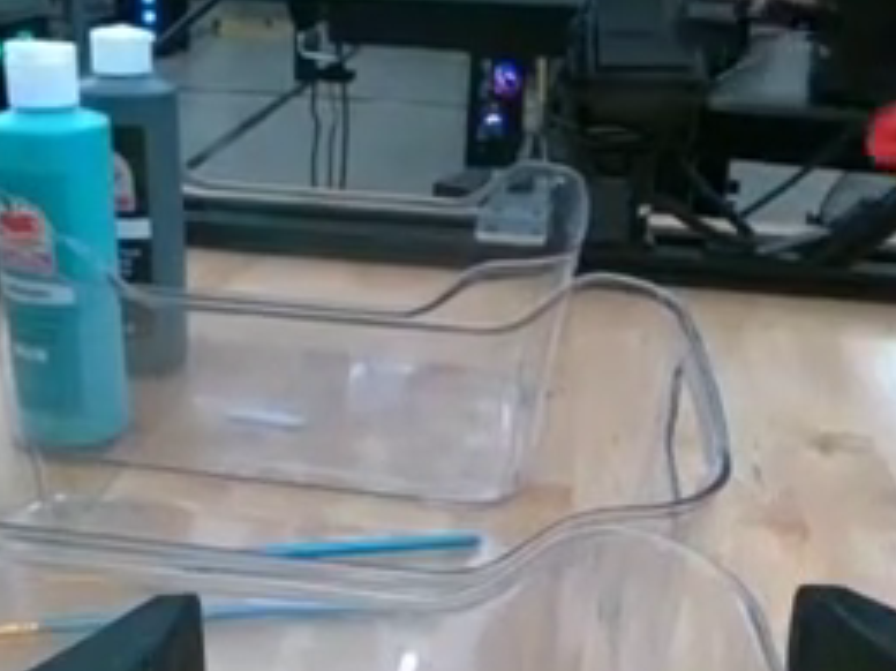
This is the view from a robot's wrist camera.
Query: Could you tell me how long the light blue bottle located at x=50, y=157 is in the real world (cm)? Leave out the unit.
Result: 16.6
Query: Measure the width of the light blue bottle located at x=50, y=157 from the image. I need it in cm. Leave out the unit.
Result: 4.7
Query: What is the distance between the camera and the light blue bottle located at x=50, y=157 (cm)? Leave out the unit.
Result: 43.2
